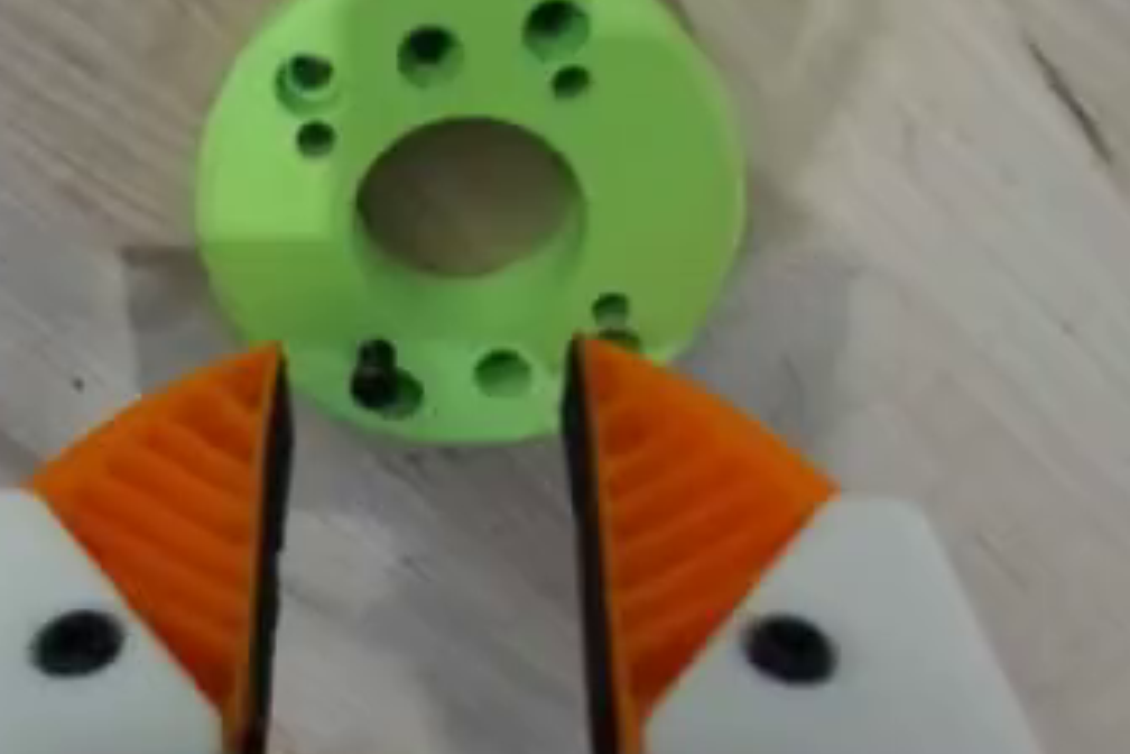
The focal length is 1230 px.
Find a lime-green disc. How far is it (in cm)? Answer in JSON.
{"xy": [462, 21], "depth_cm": 18.2}
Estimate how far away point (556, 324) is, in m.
0.206
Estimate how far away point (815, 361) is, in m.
0.233
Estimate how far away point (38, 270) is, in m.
0.225
